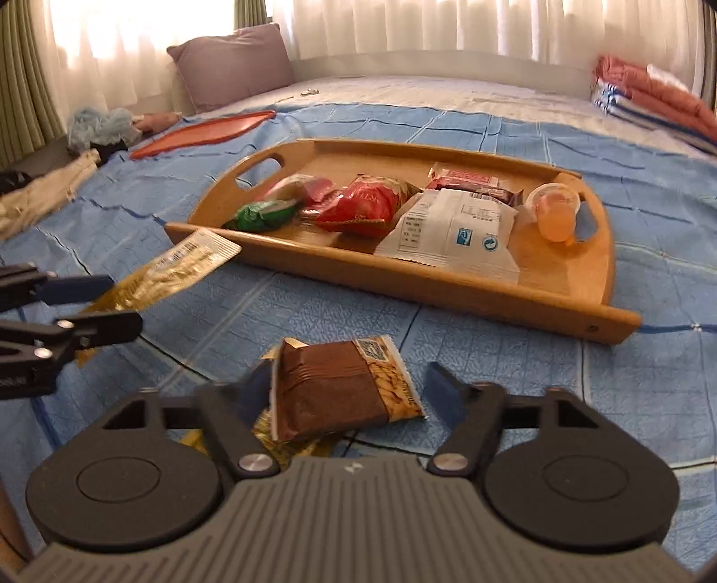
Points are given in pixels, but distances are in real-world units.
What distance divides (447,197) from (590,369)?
0.157m

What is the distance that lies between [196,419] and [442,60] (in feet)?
5.431

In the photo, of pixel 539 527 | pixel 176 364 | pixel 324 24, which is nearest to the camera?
pixel 539 527

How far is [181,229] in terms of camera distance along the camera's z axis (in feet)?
0.864

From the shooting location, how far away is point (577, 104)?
919mm

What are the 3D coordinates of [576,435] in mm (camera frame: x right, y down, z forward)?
(49, 33, 57)

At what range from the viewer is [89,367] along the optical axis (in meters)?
0.175

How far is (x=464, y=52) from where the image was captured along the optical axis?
1.186 metres

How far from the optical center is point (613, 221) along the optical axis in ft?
0.877

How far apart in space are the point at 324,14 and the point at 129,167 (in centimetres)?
134.8

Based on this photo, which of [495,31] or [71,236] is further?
[495,31]

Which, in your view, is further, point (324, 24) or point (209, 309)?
point (324, 24)

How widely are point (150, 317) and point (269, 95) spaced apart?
132.1 cm

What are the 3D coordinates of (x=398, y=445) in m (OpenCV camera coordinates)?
(0.019, 0.069, 0.134)

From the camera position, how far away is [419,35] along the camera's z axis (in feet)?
3.975

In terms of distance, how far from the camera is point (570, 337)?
0.172m

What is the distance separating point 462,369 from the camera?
16.4cm

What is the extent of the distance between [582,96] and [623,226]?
4.460 feet

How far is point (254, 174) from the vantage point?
366 millimetres

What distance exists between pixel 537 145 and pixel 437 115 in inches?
9.82

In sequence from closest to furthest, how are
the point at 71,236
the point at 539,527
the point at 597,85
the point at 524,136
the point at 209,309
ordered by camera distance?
the point at 539,527
the point at 209,309
the point at 71,236
the point at 524,136
the point at 597,85

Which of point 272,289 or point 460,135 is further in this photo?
point 460,135

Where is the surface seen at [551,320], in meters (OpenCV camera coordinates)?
(0.114, 0.020, 0.170)
